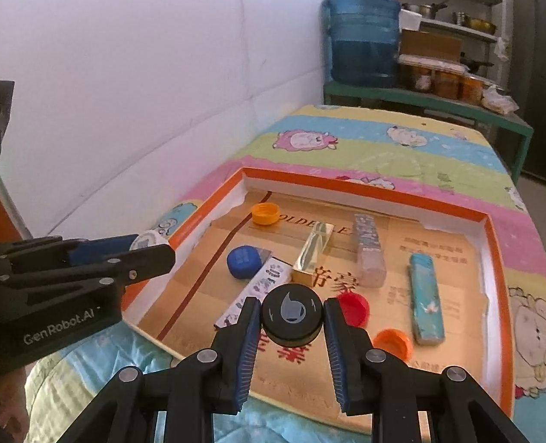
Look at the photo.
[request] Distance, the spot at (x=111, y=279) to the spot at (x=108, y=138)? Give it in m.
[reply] 0.226m
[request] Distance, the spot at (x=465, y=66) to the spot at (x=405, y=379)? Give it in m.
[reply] 1.104m
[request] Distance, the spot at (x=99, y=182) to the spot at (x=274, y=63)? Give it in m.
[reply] 0.469m
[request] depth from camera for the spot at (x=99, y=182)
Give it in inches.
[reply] 9.9in
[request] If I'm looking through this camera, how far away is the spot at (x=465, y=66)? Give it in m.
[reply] 0.670m
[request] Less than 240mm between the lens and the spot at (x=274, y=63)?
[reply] No
